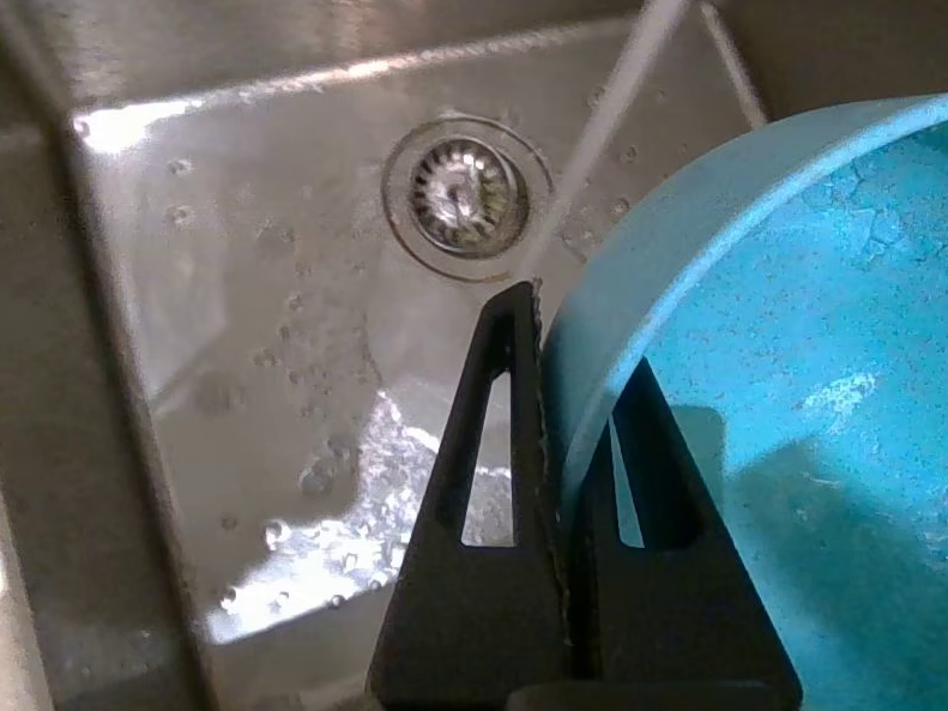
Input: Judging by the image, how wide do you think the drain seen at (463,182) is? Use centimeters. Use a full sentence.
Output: To fit around the drain seen at (463,182), the fingers should spread 9.8 centimeters.
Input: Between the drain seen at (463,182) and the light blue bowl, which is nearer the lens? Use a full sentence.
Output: Comparing the light blue bowl and the drain seen at (463,182), the smaller distance from the camera belongs to the light blue bowl.
